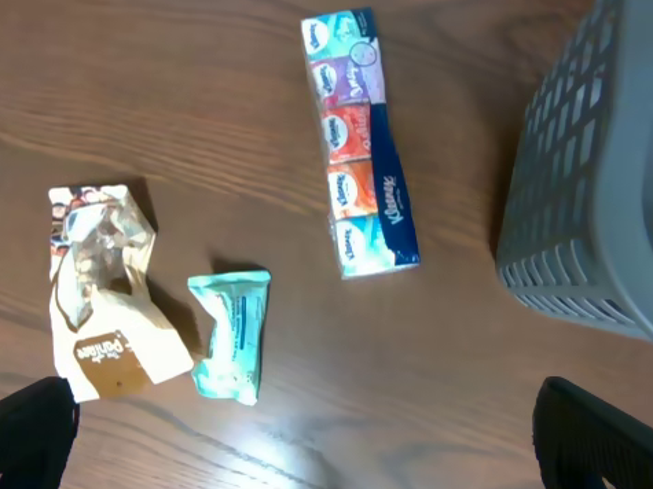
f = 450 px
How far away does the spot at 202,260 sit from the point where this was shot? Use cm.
roughly 46.9 cm
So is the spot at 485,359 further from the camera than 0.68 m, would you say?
no
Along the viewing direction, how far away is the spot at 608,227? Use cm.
roughly 19.0 cm
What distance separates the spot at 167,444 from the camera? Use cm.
roughly 43.8 cm
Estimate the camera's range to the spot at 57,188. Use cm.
roughly 47.6 cm
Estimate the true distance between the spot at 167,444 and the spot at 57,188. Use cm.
roughly 30.4 cm
